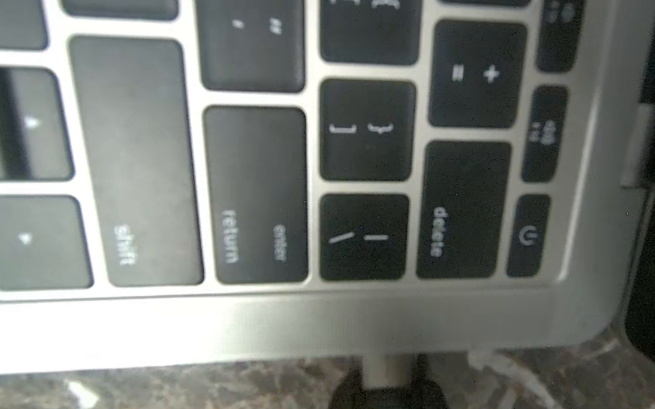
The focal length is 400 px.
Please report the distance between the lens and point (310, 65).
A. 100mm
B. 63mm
B
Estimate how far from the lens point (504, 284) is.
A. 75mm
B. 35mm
A
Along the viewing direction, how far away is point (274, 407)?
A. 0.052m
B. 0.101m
B
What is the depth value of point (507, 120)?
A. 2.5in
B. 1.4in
A
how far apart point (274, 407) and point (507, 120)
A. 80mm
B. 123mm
A
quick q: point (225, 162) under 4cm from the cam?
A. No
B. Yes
A
